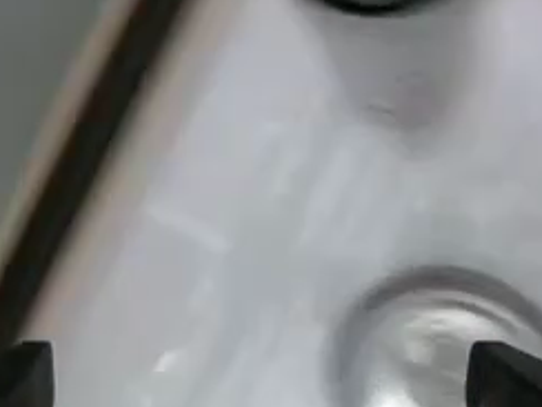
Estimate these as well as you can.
point x=540, y=203 camera depth:
0.306 meters
depth to the silver can @ x=438, y=379:
0.310 meters
the silver can @ x=438, y=379–point x=385, y=236 distance:
0.064 meters
point x=7, y=276 distance to camera:
0.339 meters
